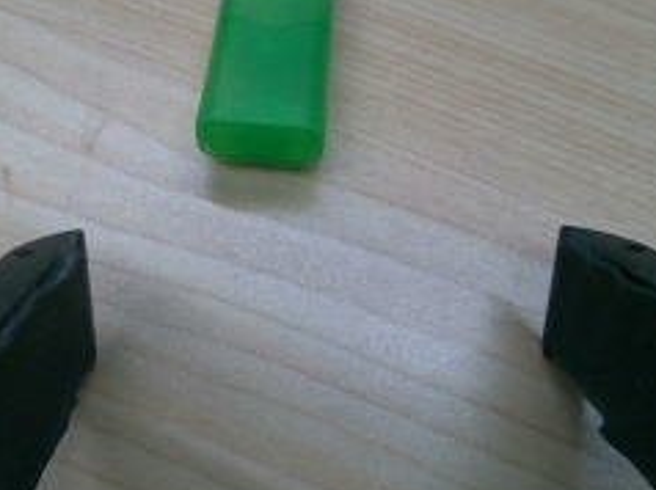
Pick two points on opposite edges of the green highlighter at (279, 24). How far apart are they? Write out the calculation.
Actual span: about 2.3 cm
Endpoints: (218, 20), (331, 29)
Span in the image = sqrt((331 - 218)^2 + (29 - 20)^2) = 113 px
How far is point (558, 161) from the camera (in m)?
0.12
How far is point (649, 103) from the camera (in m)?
0.13
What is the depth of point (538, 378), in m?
0.10
